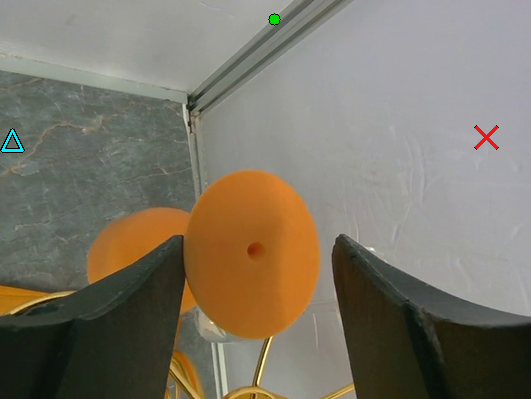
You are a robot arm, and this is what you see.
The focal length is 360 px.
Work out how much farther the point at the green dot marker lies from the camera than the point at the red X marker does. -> 15.5 cm
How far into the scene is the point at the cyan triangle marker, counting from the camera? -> 40.8 cm
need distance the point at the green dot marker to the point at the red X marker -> 28.6 cm
